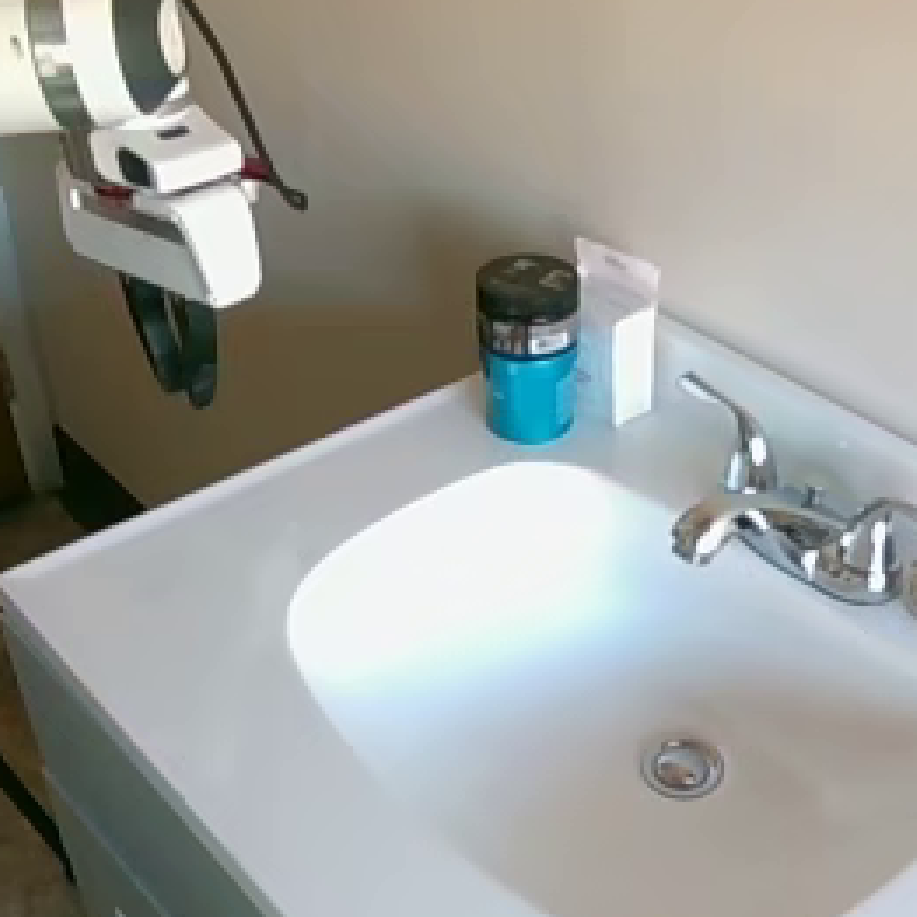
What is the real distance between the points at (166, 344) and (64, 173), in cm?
13.7
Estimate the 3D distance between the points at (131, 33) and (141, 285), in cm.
24.3
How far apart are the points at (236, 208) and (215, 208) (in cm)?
1.4
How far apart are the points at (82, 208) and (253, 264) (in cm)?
16.9
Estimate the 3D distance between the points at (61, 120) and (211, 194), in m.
0.111
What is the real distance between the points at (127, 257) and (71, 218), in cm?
7.6
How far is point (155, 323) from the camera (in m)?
0.997
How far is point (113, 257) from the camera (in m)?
0.976
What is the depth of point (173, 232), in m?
0.905
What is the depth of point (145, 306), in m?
0.988
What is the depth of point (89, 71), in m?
0.776
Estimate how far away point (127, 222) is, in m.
0.945
